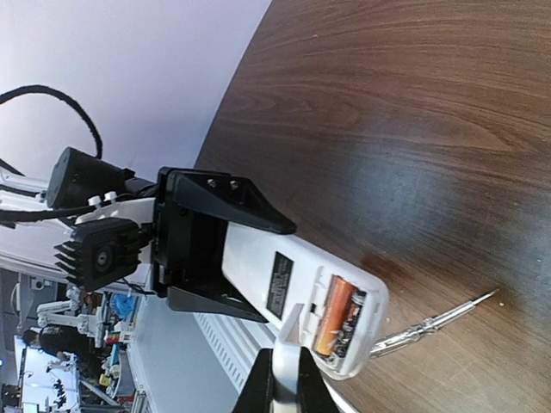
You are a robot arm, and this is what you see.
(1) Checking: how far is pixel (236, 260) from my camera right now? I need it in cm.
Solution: 19.5 cm
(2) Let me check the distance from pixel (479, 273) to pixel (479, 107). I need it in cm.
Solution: 14.3 cm
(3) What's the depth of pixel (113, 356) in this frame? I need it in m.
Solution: 1.472 m
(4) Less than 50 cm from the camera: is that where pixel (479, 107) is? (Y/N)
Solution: Y
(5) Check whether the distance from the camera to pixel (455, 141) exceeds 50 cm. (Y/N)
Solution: N
